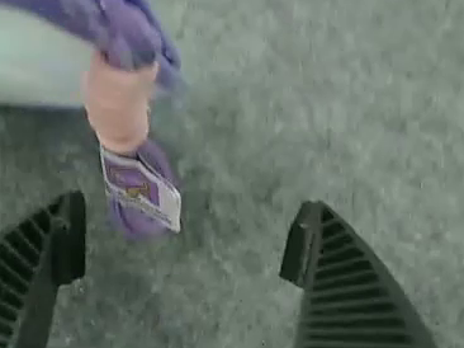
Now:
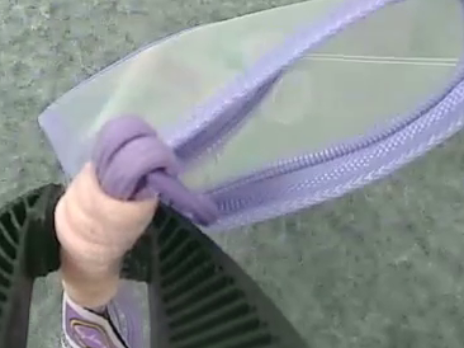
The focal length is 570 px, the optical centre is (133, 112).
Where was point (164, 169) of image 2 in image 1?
moved
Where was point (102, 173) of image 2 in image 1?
moved
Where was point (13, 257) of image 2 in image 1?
on the gripper
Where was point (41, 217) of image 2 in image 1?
on the gripper
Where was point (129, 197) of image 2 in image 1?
moved
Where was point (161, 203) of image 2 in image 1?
on the gripper
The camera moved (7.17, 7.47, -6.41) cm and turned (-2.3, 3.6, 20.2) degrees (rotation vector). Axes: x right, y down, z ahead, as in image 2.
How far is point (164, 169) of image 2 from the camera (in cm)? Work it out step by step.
In image 1: it moved, so can't triangulate
Estimated depth ≈ 11.0 cm
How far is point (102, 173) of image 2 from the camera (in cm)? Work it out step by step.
In image 1: it moved, so can't triangulate
Estimated depth ≈ 10.8 cm
